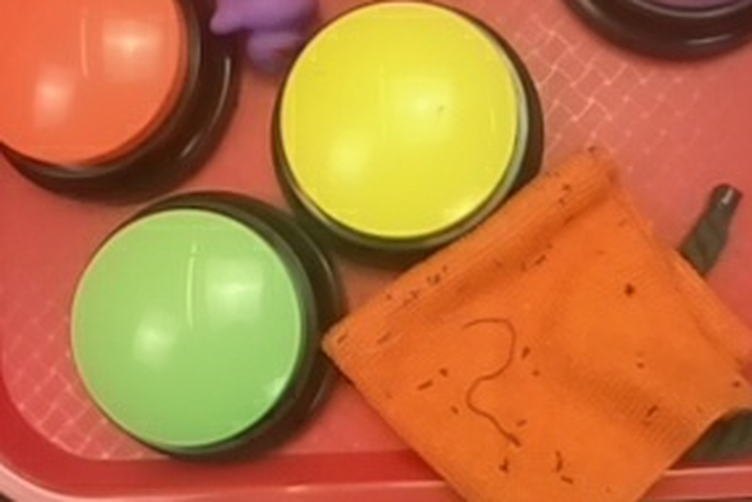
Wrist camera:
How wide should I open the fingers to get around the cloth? 0.102 m
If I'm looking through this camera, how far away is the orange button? 0.251 m
